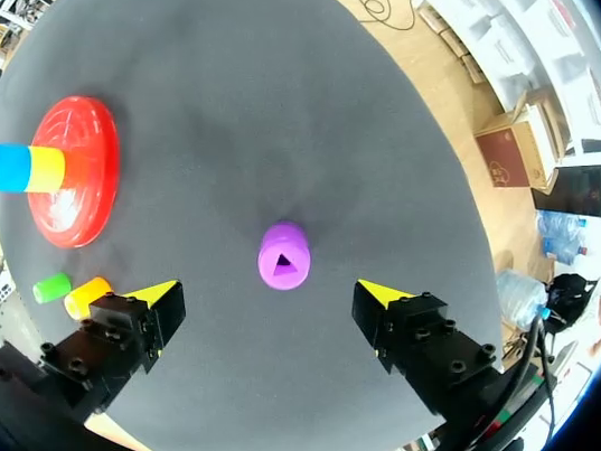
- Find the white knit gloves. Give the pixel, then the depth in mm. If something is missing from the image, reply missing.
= missing
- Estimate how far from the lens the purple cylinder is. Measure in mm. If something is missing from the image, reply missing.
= 139
